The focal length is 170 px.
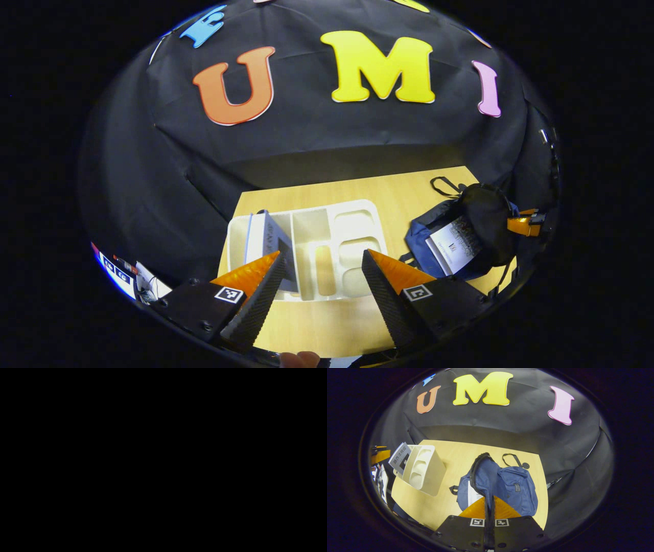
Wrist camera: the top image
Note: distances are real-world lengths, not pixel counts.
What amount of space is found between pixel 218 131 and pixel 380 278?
642mm

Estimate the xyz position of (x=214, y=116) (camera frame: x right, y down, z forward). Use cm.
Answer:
(-39.5, -27.7, 41.9)

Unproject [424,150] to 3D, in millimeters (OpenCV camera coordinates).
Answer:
(394, -161, 548)

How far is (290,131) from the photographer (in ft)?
1.648

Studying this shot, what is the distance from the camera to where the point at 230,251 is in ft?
0.943

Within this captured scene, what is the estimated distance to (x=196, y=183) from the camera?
602 millimetres

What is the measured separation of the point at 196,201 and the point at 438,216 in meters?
1.004

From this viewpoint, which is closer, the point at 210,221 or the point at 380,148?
the point at 380,148

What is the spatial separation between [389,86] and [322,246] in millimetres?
576

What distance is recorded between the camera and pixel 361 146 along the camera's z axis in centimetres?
54.0

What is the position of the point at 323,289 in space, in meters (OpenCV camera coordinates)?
(-0.006, 0.292, 0.329)

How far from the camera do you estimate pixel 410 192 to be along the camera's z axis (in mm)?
551

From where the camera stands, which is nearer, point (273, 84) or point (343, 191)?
point (273, 84)

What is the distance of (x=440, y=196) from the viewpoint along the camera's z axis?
516 mm

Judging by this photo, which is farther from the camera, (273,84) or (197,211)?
(197,211)

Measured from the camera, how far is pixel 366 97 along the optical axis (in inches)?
16.52

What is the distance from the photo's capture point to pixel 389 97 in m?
0.409

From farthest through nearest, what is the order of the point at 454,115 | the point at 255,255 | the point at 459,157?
the point at 459,157, the point at 454,115, the point at 255,255

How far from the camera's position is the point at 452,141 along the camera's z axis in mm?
485

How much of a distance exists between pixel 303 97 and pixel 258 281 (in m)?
0.510

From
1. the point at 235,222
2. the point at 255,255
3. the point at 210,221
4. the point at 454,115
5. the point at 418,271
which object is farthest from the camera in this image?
the point at 210,221

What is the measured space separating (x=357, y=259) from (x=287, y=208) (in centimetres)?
35.4

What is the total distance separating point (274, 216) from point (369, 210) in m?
0.196
